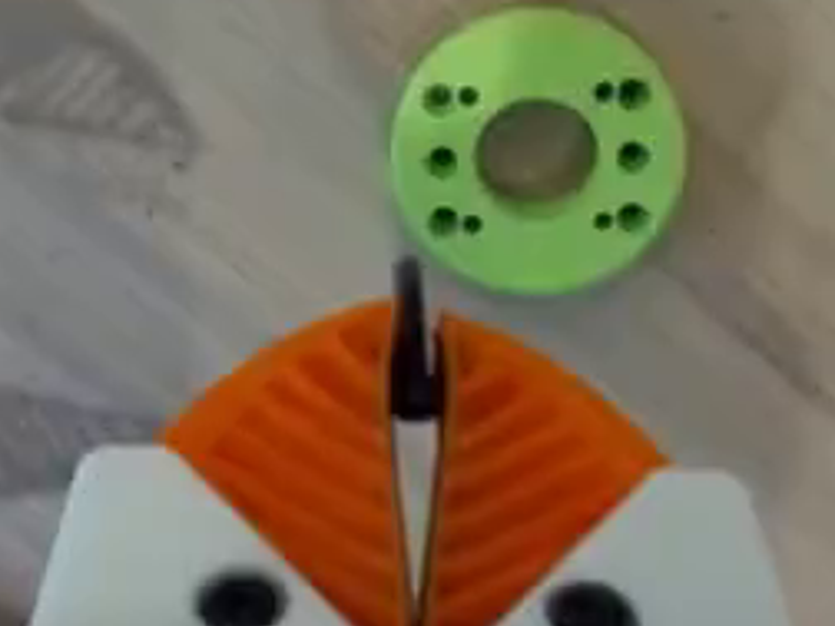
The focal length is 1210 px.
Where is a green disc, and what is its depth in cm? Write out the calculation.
Location: (531, 220)
Edges: (392, 150), (684, 150)
Size in the image = 684 − 392 = 292 px
True size ≈ 8.8 cm
Distance = focal length × true size / size in the image = 1210 × 8.8 / 292 = 36.5 cm
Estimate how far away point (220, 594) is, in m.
0.14
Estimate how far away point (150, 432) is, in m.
0.43
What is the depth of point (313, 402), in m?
0.17
